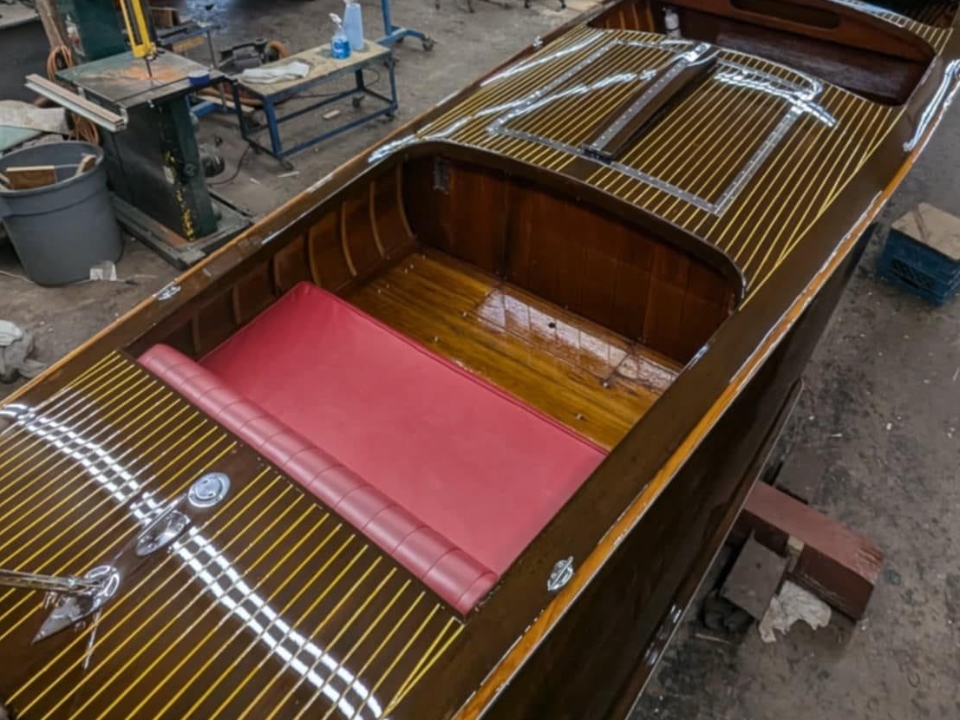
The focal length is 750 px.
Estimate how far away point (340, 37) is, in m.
4.43
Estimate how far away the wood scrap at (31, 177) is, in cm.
328.5
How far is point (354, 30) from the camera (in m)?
4.48
